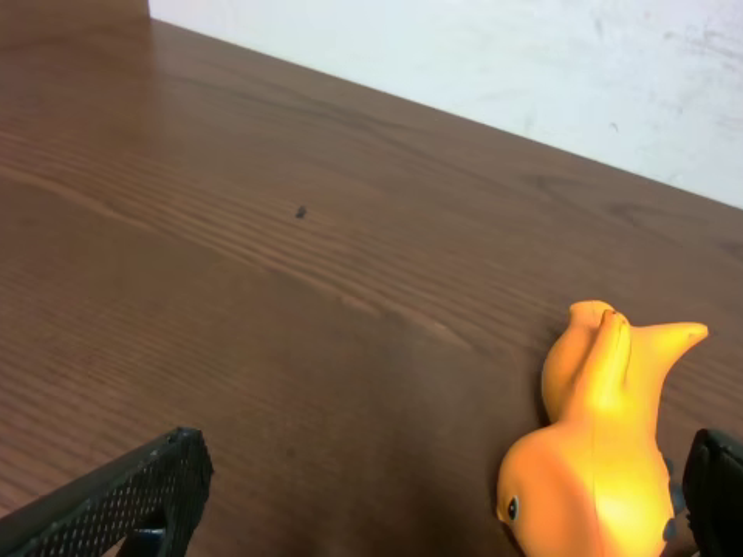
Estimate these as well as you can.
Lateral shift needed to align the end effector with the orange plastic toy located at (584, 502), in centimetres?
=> 5.4 centimetres to the right.
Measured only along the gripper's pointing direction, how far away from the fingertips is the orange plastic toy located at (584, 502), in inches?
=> About 2.3 inches.
